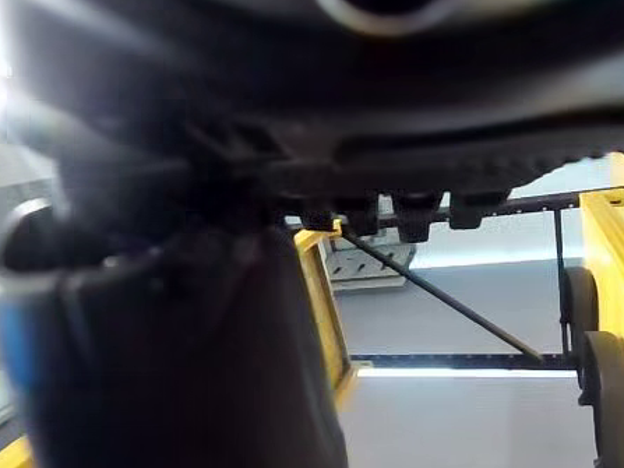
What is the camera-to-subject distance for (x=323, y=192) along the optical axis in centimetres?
7.1

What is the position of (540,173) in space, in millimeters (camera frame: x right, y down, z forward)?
(36, -9, 64)

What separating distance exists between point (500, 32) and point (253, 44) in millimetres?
30

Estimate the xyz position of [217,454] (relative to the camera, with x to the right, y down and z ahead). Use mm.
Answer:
(-11, 25, 47)

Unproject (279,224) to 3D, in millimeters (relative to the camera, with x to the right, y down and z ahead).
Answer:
(-5, -1, 69)

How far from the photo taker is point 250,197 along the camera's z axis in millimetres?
65

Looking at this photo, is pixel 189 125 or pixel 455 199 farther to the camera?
pixel 455 199

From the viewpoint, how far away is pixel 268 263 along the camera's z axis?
0.062m

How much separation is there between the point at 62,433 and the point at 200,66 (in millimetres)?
46

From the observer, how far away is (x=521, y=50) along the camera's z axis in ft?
0.168

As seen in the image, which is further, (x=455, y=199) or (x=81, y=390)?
(x=455, y=199)

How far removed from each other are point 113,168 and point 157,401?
0.031 metres

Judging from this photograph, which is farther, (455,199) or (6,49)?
(455,199)

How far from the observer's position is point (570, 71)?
2.05 inches

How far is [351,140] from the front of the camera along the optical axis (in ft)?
0.197

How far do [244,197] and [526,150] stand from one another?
4.2cm

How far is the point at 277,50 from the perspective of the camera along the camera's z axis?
54mm

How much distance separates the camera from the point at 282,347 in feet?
0.183

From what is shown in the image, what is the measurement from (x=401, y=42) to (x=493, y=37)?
0.011m

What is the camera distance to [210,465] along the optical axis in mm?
47

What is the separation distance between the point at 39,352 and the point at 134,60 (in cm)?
3.6
